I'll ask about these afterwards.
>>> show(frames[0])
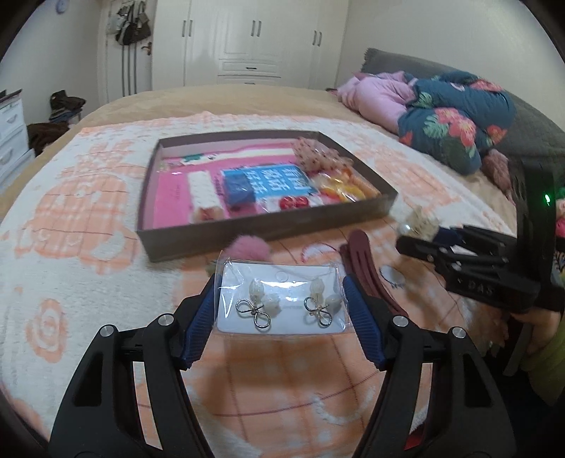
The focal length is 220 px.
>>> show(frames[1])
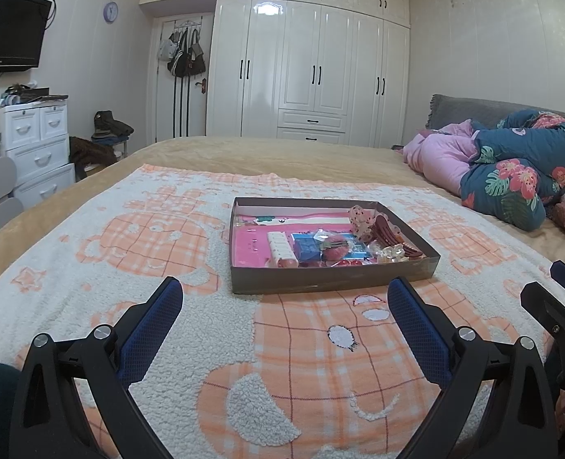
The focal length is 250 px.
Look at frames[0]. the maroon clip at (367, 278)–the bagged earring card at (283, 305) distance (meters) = 0.111
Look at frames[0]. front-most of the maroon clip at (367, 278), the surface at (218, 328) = surface at (218, 328)
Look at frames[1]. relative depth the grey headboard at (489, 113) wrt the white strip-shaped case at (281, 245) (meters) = 0.893
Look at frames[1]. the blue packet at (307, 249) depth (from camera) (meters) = 0.349
